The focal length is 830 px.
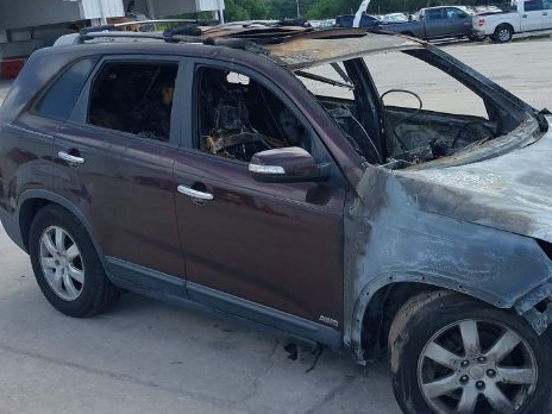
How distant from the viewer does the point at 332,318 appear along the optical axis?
4.09m

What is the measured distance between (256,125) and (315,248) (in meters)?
1.40

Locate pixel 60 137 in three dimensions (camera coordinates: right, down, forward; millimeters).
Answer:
(-1373, -444, 5401)

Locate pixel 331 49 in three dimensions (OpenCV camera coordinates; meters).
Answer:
(0.32, -0.90, 4.72)

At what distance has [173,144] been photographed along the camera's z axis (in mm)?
4740

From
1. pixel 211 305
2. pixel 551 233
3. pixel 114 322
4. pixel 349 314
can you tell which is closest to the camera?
pixel 551 233

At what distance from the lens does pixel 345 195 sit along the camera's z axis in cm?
394

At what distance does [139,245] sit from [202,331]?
2.46 ft

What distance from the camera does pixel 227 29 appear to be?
5351 millimetres

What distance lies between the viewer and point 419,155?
444 centimetres

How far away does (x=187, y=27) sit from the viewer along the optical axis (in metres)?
5.40

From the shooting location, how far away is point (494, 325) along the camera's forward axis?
354 cm

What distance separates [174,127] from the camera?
4.75 meters

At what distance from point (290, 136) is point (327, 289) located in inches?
52.2

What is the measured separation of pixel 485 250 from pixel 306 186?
40.1 inches

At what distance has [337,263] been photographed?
3.98m

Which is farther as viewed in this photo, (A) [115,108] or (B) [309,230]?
(A) [115,108]

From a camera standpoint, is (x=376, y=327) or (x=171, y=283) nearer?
(x=376, y=327)

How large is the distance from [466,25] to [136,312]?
3111 cm

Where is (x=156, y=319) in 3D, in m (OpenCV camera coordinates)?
(-0.80, 0.76, 5.64)

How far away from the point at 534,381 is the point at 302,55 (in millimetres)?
2125

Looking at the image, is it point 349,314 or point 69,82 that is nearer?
point 349,314

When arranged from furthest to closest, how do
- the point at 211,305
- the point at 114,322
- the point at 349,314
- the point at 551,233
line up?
the point at 114,322, the point at 211,305, the point at 349,314, the point at 551,233
